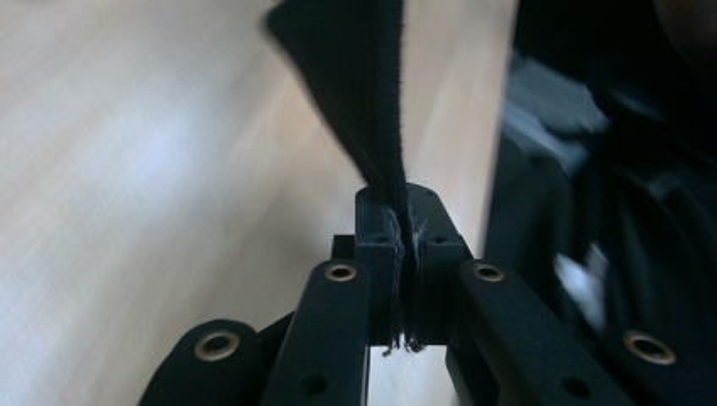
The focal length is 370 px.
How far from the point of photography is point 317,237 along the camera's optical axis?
17.9 centimetres

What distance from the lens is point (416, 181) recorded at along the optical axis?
21.5 cm

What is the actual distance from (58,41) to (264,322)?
0.174m

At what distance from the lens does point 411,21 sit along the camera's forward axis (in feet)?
0.965

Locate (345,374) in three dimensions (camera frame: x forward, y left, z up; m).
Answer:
(0.050, 0.001, -0.024)

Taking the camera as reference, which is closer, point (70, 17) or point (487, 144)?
point (70, 17)

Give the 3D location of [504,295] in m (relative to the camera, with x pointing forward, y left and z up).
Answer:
(0.065, -0.026, -0.017)

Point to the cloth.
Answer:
[364, 93]

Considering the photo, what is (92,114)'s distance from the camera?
17.0cm

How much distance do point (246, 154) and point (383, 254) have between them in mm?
130

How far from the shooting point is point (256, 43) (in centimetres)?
22.5

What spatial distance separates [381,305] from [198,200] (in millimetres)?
120

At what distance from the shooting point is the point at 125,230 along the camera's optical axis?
15.2cm

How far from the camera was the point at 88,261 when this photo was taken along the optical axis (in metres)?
0.142

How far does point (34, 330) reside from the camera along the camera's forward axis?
12.7cm

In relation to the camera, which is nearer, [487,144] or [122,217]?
[122,217]

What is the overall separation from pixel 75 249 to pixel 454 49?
0.923ft

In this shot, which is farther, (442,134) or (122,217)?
(442,134)
